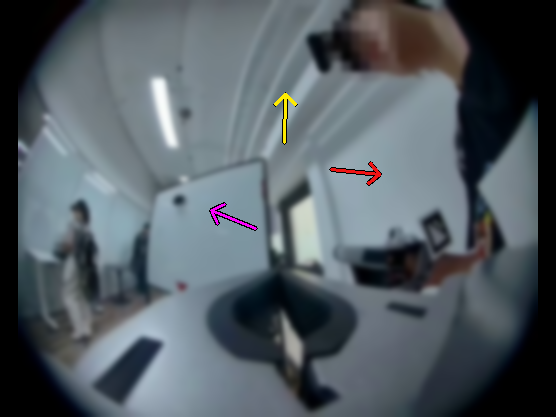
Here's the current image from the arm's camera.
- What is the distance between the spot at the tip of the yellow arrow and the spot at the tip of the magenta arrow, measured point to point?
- approx. 911 millimeters
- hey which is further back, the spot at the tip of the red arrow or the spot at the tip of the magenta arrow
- the spot at the tip of the magenta arrow
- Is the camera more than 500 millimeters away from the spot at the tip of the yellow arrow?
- yes
